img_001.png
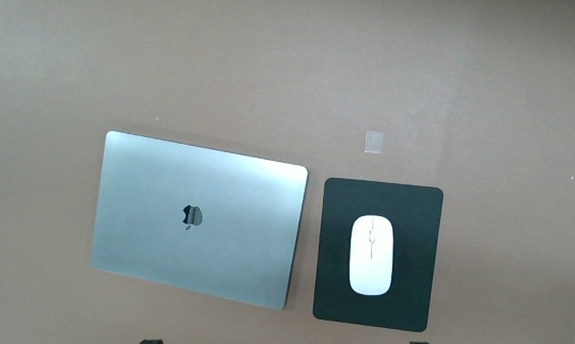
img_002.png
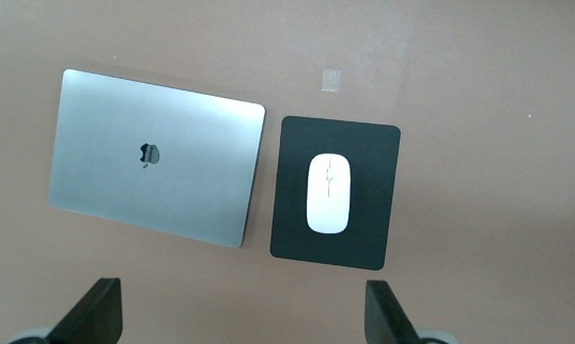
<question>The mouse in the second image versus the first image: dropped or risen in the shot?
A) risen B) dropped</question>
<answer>A) risen</answer>
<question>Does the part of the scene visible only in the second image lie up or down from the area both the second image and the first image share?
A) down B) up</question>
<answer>A) down</answer>
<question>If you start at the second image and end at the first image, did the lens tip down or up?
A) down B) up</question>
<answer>B) up</answer>
